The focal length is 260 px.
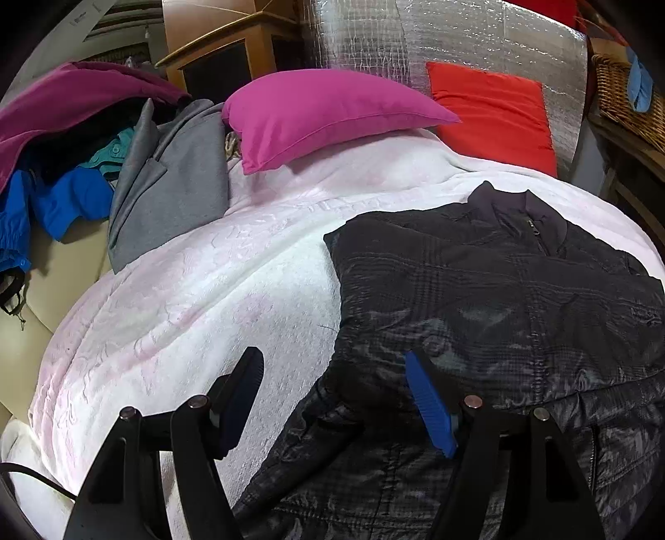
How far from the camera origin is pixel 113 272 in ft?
1.101

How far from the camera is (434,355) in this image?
0.445 feet

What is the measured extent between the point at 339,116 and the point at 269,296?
27.7cm

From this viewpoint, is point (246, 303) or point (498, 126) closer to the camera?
point (246, 303)

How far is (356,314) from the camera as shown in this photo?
0.545ft

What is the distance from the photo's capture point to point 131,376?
189mm

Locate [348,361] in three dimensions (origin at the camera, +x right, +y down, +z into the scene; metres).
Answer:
(0.009, 0.045, 0.147)

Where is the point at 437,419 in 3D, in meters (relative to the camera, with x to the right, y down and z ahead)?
(0.035, 0.045, 0.072)

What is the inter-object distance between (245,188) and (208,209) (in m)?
0.091

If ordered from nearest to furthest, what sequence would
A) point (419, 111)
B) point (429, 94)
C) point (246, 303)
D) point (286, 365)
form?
point (286, 365) → point (246, 303) → point (419, 111) → point (429, 94)

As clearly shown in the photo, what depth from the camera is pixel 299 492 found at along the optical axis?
0.362 ft

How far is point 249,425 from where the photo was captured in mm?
158

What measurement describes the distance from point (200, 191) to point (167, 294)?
0.218 meters

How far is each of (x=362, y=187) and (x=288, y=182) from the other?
13.2 centimetres

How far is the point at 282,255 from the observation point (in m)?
0.286

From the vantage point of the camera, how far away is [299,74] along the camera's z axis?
0.331 meters

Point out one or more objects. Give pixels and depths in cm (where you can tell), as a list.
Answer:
- blue jacket (62, 204)
- white blanket (216, 299): 25.0 cm
- maroon garment (62, 104)
- pink pillow (315, 111): 30.3 cm
- grey coat (170, 182): 37.8 cm
- red cushion (494, 111): 48.0 cm

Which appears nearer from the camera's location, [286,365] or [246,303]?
[286,365]
